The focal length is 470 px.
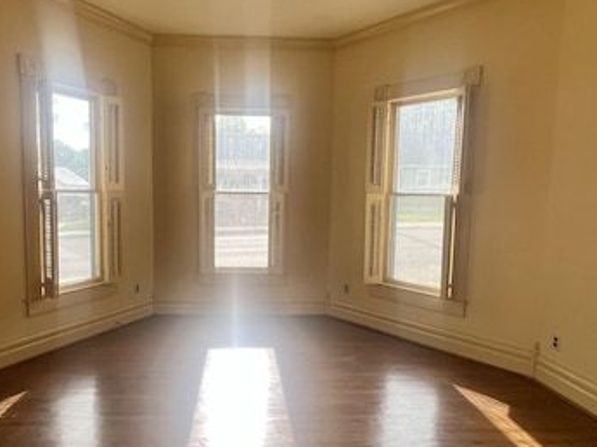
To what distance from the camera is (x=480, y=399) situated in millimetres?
3093

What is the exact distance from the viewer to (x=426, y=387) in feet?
10.6

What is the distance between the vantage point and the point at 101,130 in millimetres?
3856

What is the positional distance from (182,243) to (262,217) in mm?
837

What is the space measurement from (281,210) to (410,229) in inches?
48.4

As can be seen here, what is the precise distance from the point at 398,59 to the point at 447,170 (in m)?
1.04

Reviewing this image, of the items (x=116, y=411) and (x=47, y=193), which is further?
(x=47, y=193)

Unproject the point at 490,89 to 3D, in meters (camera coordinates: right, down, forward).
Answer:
(1.34, -0.95, 3.61)

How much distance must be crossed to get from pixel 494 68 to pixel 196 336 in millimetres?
3089

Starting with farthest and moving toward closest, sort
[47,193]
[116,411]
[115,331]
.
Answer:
[115,331]
[47,193]
[116,411]

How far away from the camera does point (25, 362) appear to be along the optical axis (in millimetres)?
3229

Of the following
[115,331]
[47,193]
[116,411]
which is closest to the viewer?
[116,411]

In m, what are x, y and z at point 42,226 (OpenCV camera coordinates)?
(-1.89, 0.02, 3.27)

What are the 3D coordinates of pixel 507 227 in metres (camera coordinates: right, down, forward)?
(1.45, 0.04, 3.57)

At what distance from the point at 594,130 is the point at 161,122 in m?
3.41

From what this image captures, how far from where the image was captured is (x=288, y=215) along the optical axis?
473 cm

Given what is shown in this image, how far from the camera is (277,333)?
421 cm

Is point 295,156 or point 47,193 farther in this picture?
point 295,156

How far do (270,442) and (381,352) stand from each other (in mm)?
1669

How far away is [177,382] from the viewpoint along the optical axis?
10.1 feet

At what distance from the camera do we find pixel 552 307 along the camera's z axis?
332cm

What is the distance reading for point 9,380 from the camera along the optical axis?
2.92 m

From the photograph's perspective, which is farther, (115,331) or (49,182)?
(115,331)
